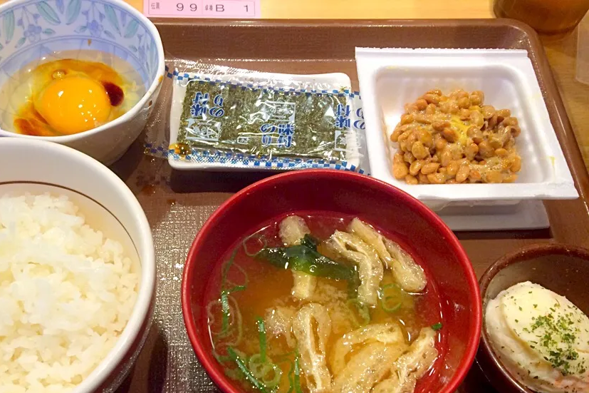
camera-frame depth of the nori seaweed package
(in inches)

13.1

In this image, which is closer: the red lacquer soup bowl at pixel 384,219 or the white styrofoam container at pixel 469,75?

red lacquer soup bowl

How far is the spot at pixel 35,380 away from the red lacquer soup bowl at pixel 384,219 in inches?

5.6

